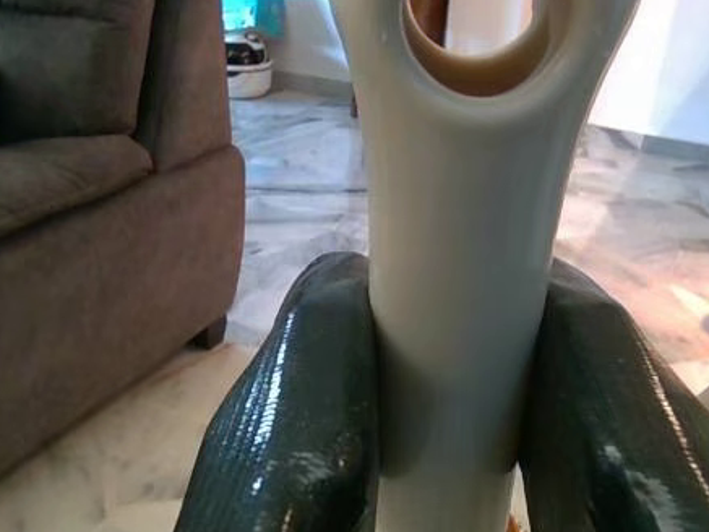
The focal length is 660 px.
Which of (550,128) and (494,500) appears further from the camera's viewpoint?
(494,500)

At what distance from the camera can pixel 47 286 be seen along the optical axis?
0.96 metres

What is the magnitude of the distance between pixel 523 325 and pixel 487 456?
0.069ft

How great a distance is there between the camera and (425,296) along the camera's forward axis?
6.9 centimetres

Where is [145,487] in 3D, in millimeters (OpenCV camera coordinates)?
(-347, 366, 1121)

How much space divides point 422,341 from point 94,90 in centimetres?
103.0

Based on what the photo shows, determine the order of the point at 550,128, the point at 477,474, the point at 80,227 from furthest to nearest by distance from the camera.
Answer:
the point at 80,227 > the point at 477,474 > the point at 550,128

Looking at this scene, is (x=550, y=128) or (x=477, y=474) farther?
(x=477, y=474)

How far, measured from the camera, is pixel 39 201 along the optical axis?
0.92 m

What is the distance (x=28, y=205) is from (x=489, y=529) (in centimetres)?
94.4

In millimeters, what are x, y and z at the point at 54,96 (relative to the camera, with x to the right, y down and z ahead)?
(-442, -252, 972)

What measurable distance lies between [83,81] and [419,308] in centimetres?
102.8

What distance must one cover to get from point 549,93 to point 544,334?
1.23 inches

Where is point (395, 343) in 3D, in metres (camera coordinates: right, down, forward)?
(0.005, 0.008, 0.074)

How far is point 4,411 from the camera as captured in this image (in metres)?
0.97

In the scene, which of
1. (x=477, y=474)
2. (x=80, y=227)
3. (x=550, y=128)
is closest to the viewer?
(x=550, y=128)

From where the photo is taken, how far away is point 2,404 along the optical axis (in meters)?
0.96

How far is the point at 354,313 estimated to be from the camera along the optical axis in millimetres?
74

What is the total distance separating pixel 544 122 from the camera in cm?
6.1

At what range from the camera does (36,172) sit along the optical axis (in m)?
0.92

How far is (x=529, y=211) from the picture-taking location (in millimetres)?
67
